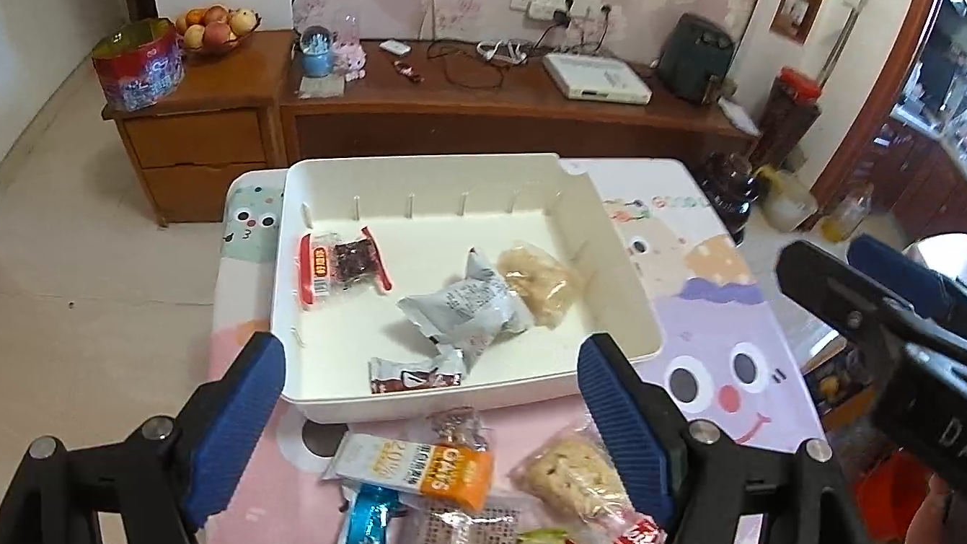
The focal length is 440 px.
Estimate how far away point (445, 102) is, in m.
1.216
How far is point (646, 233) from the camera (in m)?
0.524
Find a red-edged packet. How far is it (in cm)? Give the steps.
Position in the image: (334, 262)
Endpoints: (335, 233), (345, 290)
Apparent size = sqrt((345 - 335)^2 + (290 - 233)^2) = 58 px
Real size ≈ 6.0 cm
Depth = focal length * real size / apparent size = 440 * 6.0 / 58 = 45.5 cm
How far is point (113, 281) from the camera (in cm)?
112.9
